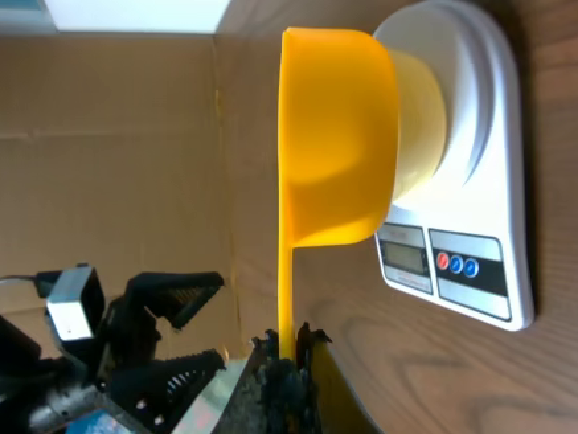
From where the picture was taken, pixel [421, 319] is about 38.2 cm away.
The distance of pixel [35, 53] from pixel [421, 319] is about 95.8 cm.
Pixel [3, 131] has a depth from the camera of 89.3 cm.
